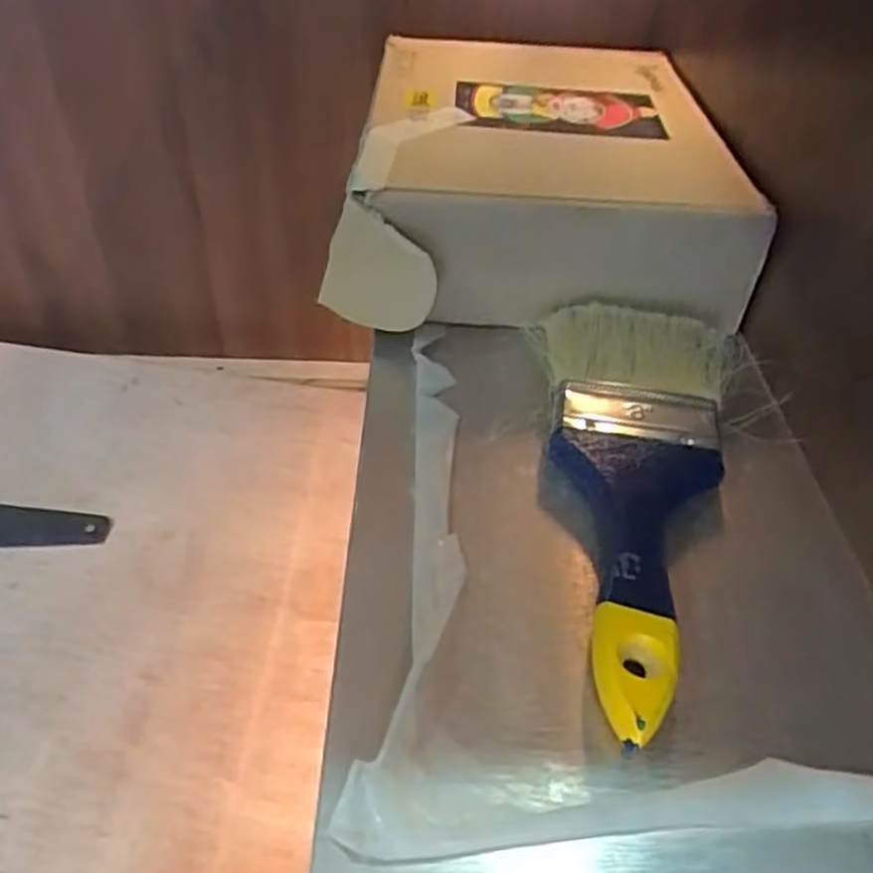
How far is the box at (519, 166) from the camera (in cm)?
45.9
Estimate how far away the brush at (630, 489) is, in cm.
30.7
